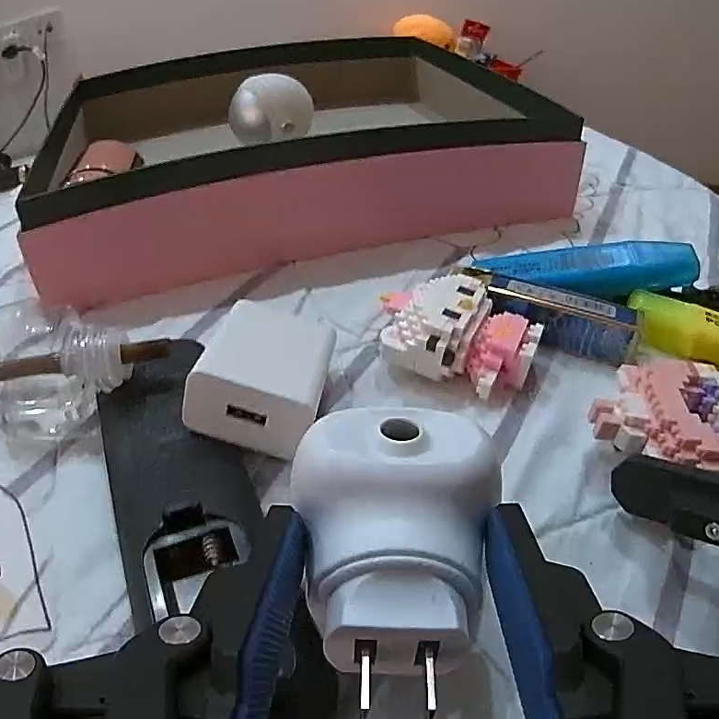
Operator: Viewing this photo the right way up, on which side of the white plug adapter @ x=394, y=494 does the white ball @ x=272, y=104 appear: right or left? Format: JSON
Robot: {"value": "left"}
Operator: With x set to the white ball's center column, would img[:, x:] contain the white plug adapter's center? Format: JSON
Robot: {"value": "yes"}
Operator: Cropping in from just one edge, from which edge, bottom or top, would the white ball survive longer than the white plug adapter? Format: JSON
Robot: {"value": "bottom"}
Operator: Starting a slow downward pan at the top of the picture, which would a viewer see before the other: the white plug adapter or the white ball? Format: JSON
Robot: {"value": "the white ball"}
